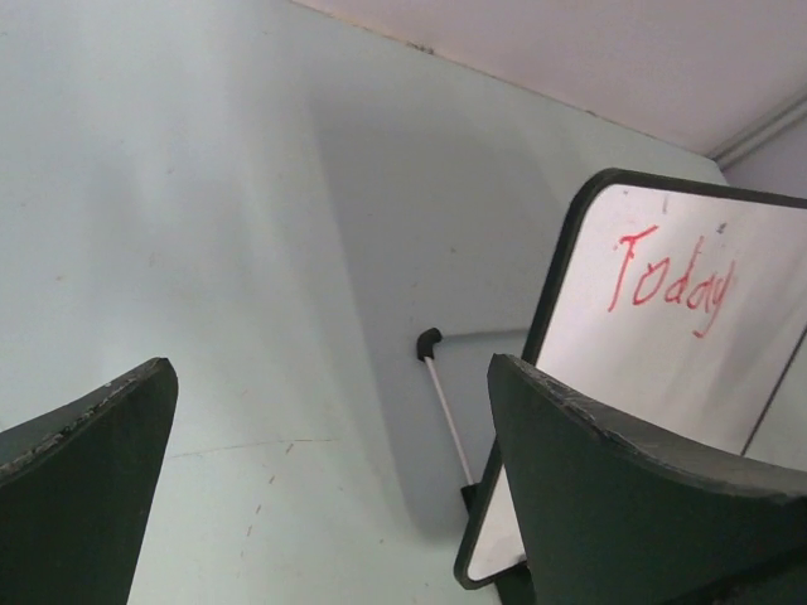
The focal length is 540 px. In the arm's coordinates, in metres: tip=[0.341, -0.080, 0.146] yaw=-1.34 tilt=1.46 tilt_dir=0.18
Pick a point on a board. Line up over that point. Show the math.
Board: at (695, 267)
Going straight down, the gripper lands at: (205, 490)
Offset right in the image ≈ 0.189 m
Offset up in the image ≈ 0.092 m
Image right, in the arm's axes = (cos(yaw), sin(yaw)) = (cos(-1.34), sin(-1.34)) = (0.229, -0.973)
Image up, in the arm's axes = (-sin(yaw), cos(yaw)) = (0.973, 0.229)
Move = offset right × image right + offset up × image up = 0.189 × (0.229, -0.973) + 0.092 × (0.973, 0.229) = (0.133, -0.163) m
Goal = tip + move = (0.341, -0.080) + (0.133, -0.163) = (0.474, -0.243) m
Distance to move = √(0.133² + (-0.163)²) = 0.210 m
Lined up already (within 0.02 m)? 0.210 ≥ 0.02, so no
